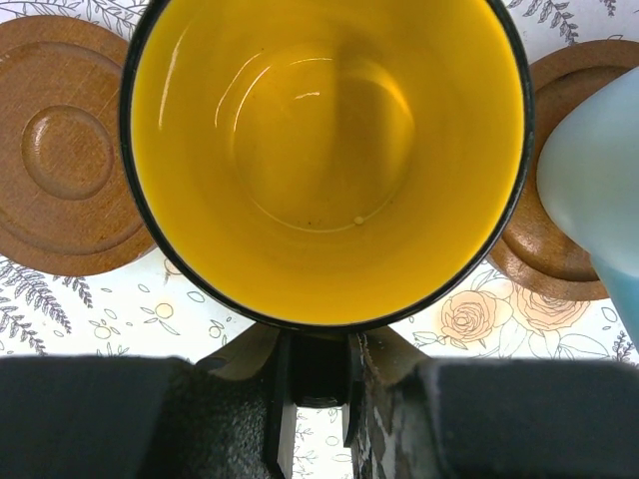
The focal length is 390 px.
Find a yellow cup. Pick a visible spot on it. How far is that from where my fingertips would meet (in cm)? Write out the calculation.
Where the fingertips would meet: pixel (321, 292), depth: about 14.9 cm
Yellow cup: pixel (324, 149), depth: about 14.7 cm
Ahead = object depth - fingertip depth = 14.7 - 14.9 = -0.2 cm
Right of the fingertips: about 0.1 cm
Down from the fingertips: about -5.4 cm
Straight-line distance = sqrt(ahead^2 + right^2 + down^2) = sqrt((-0.2)^2 + 0.1^2 + (-5.4)^2) = 5.4 cm
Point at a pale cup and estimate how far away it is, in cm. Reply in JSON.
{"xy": [599, 160], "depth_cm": 12.0}
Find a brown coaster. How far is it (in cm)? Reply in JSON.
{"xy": [65, 145], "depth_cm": 17.1}
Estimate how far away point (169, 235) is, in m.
0.089
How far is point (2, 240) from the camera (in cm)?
17.3
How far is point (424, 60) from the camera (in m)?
0.106
